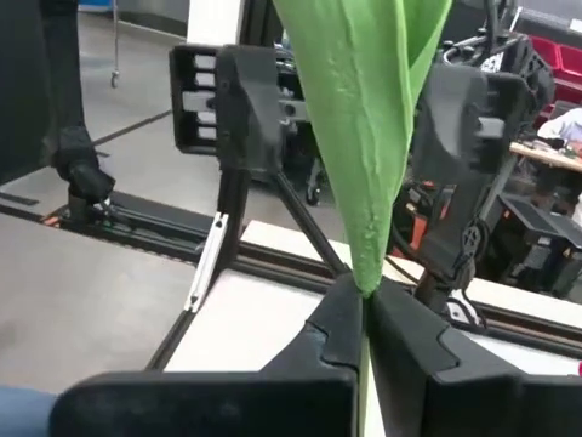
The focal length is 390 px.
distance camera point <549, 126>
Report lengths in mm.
Point <549, 126> sits 2966 mm from the camera.
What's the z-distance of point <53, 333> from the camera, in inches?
The camera is separated from point <53, 333> by 59.7 in.
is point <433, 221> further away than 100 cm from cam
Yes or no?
no
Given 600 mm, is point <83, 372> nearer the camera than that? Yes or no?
no
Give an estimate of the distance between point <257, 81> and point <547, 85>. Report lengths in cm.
The distance separating point <257, 81> and point <547, 85> is roughly 42.2 cm.
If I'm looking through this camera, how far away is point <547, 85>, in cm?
Measured from the camera, point <547, 85> is 43.8 cm away.
